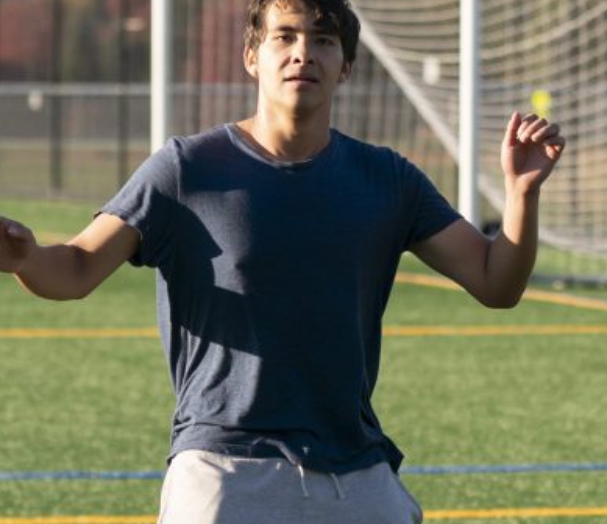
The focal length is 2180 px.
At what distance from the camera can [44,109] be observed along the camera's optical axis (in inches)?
1774

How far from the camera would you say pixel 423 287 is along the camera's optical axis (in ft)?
50.7

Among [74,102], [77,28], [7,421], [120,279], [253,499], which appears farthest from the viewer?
[77,28]

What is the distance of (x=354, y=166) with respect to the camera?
4080 mm

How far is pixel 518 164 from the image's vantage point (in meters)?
4.11

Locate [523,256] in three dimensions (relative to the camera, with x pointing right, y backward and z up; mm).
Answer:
(414, -4098, 10)

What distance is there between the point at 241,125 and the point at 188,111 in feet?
73.9

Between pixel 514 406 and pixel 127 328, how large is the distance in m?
3.80

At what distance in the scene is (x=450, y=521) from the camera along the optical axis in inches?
284

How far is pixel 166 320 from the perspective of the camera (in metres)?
4.08

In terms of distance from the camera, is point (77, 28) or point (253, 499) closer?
point (253, 499)

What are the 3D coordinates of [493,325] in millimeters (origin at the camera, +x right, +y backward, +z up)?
(1137, -13014, -377)

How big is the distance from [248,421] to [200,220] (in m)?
0.38

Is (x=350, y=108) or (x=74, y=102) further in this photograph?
(x=74, y=102)

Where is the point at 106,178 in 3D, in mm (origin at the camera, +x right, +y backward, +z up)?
(-3233, -35734, 1372)

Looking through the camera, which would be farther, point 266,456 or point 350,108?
point 350,108

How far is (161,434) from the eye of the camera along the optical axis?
29.6ft

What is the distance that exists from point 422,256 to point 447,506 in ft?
11.0

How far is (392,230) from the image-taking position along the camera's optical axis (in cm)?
408

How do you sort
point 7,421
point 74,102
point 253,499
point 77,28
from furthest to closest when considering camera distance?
point 77,28 → point 74,102 → point 7,421 → point 253,499

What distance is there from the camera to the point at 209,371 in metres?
3.97

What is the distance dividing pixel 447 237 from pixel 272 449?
0.58 metres

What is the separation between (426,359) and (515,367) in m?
0.55
